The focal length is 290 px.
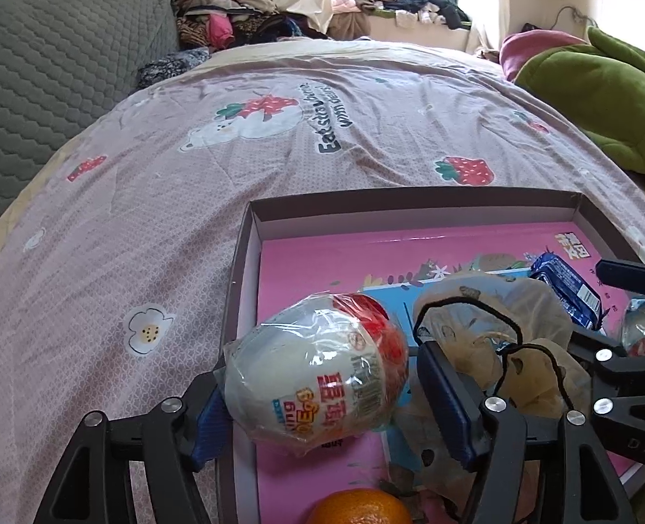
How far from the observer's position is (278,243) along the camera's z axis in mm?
194

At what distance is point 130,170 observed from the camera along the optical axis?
0.909 feet

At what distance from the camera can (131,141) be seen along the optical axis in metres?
0.33

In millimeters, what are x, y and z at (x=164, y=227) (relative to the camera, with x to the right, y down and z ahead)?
(-124, -27, 207)

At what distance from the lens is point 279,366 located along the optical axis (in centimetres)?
8.0

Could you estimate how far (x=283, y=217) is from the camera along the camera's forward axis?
0.19 meters

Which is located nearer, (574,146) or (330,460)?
(330,460)

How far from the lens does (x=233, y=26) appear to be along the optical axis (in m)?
1.18

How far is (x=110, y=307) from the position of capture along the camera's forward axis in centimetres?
15.5

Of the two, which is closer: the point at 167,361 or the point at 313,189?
the point at 167,361

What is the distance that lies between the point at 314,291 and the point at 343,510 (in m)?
0.12

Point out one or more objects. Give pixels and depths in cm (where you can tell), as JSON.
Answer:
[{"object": "plastic-wrapped white-and-red toy egg", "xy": [318, 371], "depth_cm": 8.1}, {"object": "beige mesh bag", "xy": [499, 323]}, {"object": "green quilt", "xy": [628, 99]}, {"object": "shallow tray", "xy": [413, 196], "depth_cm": 19.3}]

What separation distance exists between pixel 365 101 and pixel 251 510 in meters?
0.45

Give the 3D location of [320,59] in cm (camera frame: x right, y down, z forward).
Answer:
(-1.1, -46.4, 56.0)

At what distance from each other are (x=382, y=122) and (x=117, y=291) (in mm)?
324

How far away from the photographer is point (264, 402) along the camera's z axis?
0.252ft

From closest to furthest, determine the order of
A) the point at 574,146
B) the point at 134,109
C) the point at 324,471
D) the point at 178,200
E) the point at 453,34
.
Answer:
the point at 324,471
the point at 178,200
the point at 574,146
the point at 134,109
the point at 453,34

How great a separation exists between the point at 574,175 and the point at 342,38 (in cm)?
230.2
